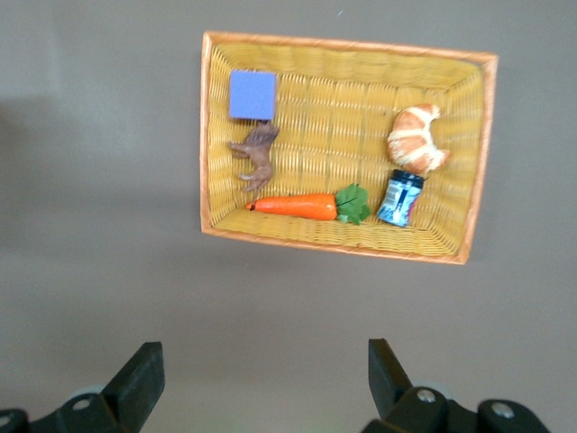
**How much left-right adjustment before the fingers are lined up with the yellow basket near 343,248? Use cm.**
Should be 9.1 cm right.

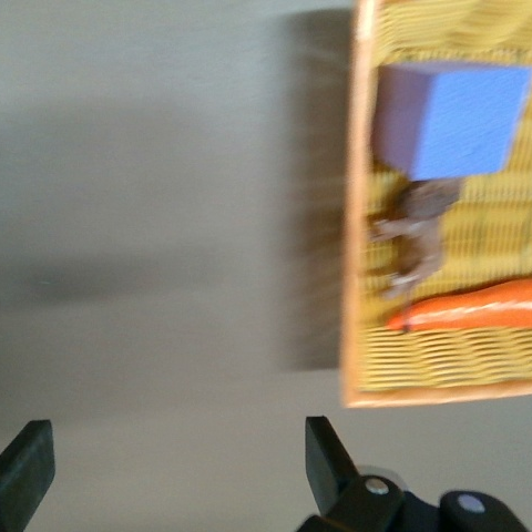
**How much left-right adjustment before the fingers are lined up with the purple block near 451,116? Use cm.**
Should be 15.1 cm right.

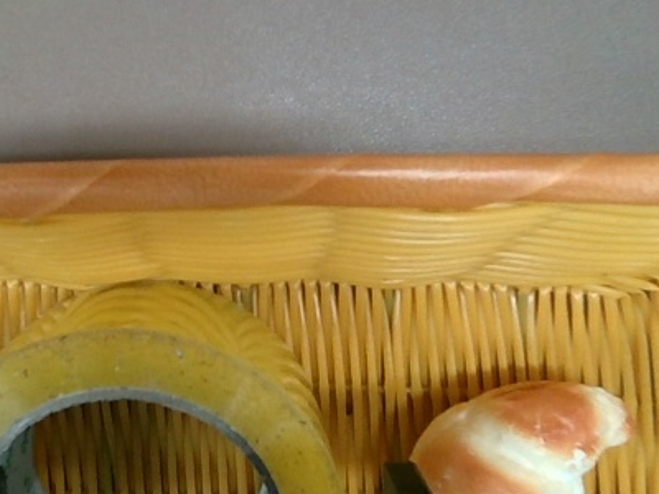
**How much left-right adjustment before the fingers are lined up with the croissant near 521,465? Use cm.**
Should be 8.4 cm right.

